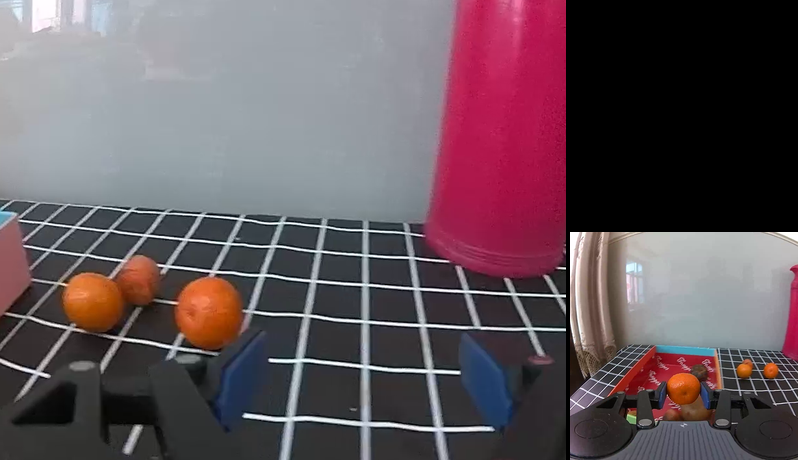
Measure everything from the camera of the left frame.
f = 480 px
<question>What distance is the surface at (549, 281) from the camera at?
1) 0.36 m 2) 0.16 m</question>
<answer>1</answer>
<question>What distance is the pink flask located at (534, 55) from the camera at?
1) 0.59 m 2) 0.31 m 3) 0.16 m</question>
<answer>2</answer>
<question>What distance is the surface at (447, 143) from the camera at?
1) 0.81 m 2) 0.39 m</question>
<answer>2</answer>
